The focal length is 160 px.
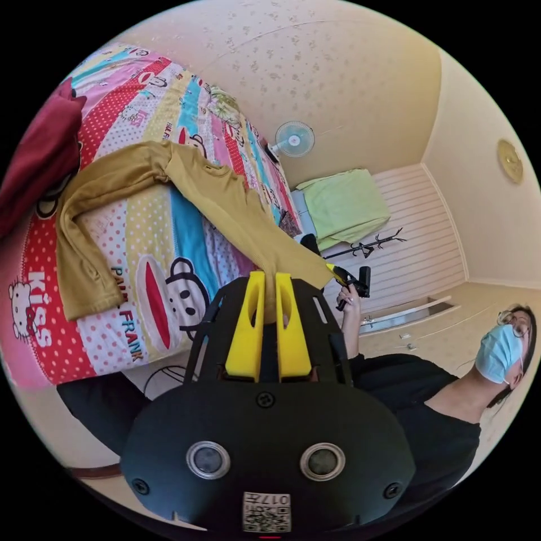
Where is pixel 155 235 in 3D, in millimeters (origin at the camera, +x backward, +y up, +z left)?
(-268, 85, 242)

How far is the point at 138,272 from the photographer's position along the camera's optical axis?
0.727 feet

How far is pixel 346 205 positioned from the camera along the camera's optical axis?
1.92 meters

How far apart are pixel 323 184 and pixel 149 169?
230.3cm

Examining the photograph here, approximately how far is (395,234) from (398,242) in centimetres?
14.3

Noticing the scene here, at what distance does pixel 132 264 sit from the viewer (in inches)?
8.38

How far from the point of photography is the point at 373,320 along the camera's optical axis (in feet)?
5.11

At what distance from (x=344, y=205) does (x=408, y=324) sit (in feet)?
5.50

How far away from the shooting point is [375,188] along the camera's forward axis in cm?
179.5

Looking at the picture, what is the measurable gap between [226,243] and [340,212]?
1978 millimetres

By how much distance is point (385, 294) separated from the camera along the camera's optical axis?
207.0cm

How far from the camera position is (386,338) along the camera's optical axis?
1.22 meters

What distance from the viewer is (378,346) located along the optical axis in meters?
1.12

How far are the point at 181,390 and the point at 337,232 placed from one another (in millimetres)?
2241

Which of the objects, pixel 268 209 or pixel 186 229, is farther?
pixel 268 209

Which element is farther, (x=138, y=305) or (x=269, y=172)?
(x=269, y=172)

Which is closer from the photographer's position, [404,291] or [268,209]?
[268,209]

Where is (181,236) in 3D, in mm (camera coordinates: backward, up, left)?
(-328, 93, 213)

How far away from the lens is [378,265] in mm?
2085

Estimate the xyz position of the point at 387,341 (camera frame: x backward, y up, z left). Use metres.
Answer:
(-1.146, -0.586, -1.030)

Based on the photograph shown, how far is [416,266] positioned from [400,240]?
0.48 m

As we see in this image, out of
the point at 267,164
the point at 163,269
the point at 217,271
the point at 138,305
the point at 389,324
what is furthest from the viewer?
the point at 389,324

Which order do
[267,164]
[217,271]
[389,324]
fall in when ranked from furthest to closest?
[389,324]
[267,164]
[217,271]
